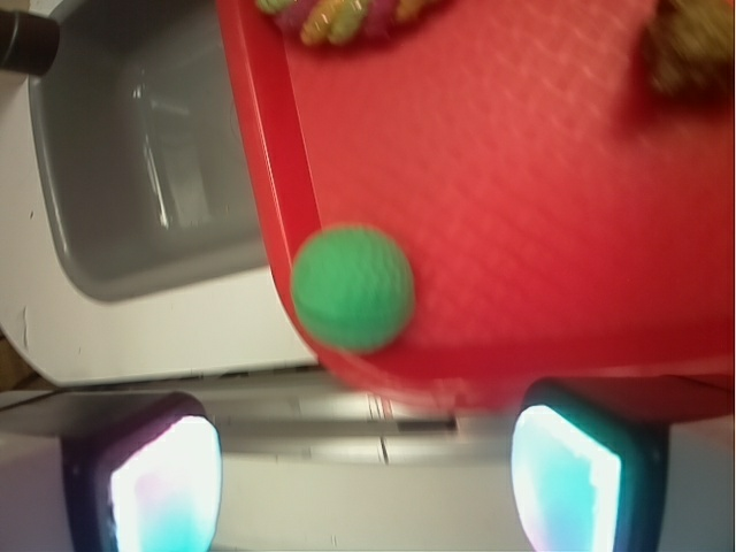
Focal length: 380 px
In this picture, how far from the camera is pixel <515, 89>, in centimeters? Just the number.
12.4

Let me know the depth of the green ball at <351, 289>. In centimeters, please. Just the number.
12.0

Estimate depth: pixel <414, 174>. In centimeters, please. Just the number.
14.3

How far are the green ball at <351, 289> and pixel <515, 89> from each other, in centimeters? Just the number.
8.7

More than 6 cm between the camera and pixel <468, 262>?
Yes.

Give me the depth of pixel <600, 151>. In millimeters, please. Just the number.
118

